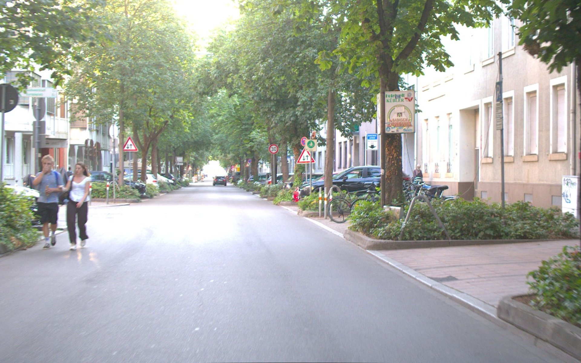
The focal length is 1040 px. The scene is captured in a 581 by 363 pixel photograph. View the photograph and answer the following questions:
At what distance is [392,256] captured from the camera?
18681 millimetres

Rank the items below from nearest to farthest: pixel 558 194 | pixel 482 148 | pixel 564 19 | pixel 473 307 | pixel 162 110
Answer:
pixel 564 19 → pixel 473 307 → pixel 558 194 → pixel 482 148 → pixel 162 110

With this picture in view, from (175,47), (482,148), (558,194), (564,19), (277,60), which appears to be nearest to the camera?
(564,19)

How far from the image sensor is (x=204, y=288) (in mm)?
13539

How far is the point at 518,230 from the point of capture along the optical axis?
20064 mm

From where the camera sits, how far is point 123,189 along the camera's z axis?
50.6m

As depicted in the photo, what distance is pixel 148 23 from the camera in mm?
48897

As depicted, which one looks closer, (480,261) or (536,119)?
(480,261)

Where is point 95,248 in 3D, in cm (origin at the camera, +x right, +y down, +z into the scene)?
(-376, 135, 2013)

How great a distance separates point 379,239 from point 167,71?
97.0 feet

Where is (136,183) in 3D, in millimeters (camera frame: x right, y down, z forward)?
(-7531, 263, 51204)

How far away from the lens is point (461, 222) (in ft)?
66.0

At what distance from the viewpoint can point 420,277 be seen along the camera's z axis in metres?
15.4

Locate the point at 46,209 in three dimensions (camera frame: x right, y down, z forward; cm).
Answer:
(-463, 60, 1980)

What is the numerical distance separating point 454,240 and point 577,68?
10.4 m

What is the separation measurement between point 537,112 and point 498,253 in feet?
48.2

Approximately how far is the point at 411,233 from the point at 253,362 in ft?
39.2

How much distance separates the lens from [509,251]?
18719mm

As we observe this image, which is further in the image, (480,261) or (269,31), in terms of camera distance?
(269,31)

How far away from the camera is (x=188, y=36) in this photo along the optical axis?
51.5 metres

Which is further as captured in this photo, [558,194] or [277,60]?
[277,60]

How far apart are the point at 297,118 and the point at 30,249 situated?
27131 mm

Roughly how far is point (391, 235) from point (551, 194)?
11.3m
